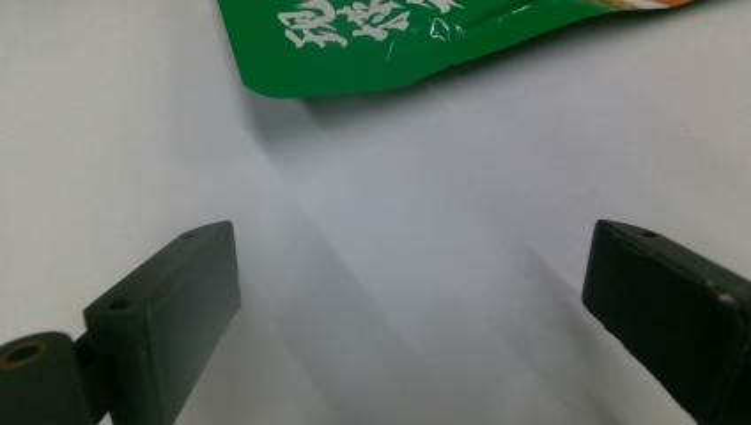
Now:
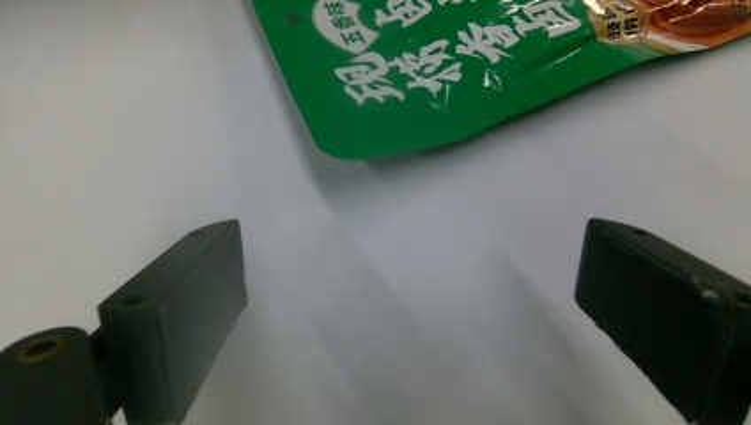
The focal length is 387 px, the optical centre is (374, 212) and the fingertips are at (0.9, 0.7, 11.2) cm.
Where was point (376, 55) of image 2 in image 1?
[325, 3]
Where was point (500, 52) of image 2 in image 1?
[451, 2]
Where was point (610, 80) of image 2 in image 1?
[560, 34]
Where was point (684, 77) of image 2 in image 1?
[644, 36]
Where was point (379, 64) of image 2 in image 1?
[327, 11]
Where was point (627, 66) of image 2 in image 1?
[578, 20]
